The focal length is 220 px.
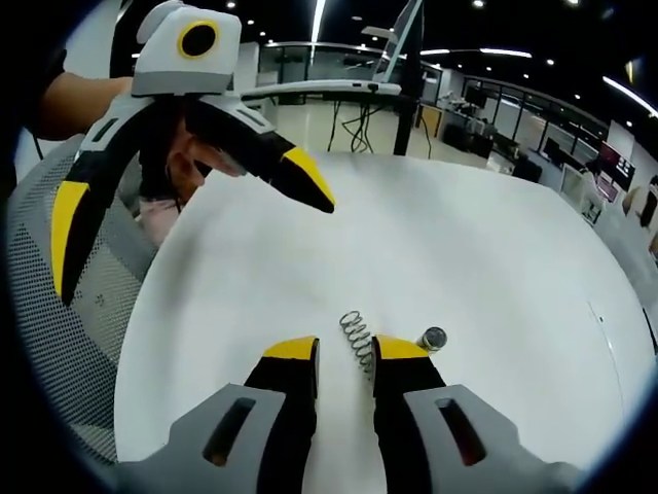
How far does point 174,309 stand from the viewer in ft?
0.435

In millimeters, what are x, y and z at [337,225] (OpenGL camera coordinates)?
(0, 18, -231)

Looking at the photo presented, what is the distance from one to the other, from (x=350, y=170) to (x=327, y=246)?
0.641 ft

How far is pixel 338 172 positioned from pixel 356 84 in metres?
0.148

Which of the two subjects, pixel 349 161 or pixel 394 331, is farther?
pixel 349 161

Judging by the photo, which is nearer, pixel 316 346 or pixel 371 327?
pixel 316 346

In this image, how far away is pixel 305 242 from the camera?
0.207m

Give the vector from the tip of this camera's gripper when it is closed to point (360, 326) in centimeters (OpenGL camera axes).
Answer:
(1.2, 0.4, -1.7)

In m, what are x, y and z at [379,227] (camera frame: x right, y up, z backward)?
(0.046, 0.016, -0.235)

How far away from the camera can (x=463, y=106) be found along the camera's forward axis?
3.619m

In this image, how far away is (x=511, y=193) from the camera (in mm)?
400

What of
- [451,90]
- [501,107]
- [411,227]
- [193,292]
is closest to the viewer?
[193,292]

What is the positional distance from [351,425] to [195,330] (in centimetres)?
12.2

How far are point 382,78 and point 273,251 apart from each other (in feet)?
1.036

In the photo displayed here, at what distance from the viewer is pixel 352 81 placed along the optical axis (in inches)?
10.65

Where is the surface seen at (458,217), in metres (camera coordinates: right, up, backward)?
(0.169, 0.035, -0.272)

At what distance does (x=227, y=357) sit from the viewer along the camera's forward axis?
0.378 feet

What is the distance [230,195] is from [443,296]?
11.00 inches

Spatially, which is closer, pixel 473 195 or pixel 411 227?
pixel 411 227

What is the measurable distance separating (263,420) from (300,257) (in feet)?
0.498

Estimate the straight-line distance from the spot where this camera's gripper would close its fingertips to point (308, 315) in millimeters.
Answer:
35

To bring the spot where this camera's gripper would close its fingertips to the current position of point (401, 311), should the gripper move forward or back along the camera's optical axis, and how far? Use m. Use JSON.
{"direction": "forward", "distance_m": 0.031}

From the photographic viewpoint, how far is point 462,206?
301 mm

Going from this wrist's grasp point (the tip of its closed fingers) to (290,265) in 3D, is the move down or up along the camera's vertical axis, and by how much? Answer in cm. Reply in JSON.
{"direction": "up", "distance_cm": 4.3}

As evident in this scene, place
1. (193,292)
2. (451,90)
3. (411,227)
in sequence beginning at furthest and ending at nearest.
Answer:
1. (451,90)
2. (411,227)
3. (193,292)

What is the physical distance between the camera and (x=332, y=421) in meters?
0.094

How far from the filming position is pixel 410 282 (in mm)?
180
